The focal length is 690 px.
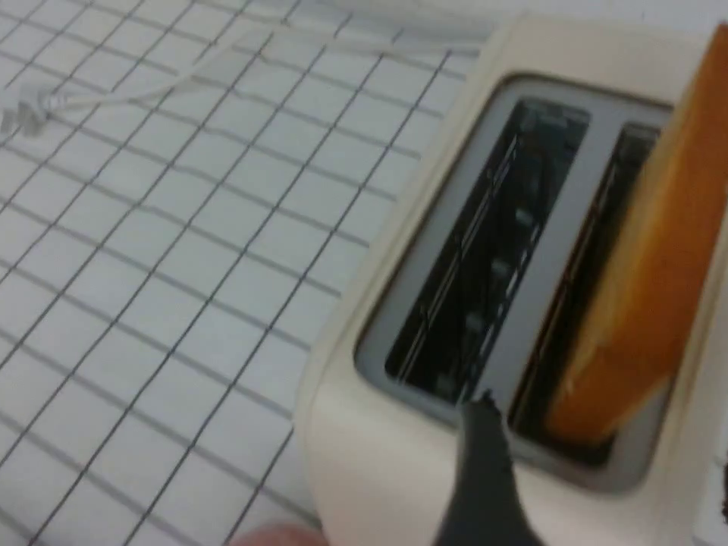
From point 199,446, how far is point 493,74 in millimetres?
266

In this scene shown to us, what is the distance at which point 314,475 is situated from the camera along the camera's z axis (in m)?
0.249

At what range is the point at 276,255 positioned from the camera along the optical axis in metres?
0.479

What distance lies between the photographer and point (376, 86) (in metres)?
0.556

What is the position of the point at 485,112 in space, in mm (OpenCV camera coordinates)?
(51, -68, 293)

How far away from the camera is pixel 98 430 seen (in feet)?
1.387

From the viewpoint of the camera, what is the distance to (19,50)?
66.1 centimetres

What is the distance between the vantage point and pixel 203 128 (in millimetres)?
562

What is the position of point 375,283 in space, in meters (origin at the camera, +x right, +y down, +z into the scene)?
(0.004, 0.004, 0.251)

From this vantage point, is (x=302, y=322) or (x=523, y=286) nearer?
(x=523, y=286)

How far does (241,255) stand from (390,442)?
0.953 feet

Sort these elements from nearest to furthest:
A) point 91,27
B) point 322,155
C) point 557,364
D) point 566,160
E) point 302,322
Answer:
point 557,364 → point 566,160 → point 302,322 → point 322,155 → point 91,27

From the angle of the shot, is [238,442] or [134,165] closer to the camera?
[238,442]

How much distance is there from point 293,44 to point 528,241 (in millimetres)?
404

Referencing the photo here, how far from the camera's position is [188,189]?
1.732ft

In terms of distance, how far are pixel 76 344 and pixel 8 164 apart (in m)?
0.206

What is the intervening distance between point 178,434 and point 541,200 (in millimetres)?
262

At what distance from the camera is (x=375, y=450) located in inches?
8.66

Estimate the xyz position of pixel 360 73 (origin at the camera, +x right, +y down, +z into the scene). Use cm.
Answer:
(-0.3, -16.4, 56.9)

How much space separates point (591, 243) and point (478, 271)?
42 millimetres

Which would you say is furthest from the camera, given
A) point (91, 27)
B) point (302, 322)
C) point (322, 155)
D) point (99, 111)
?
point (91, 27)

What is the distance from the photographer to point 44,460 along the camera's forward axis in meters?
0.417

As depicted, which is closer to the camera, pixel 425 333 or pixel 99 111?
pixel 425 333
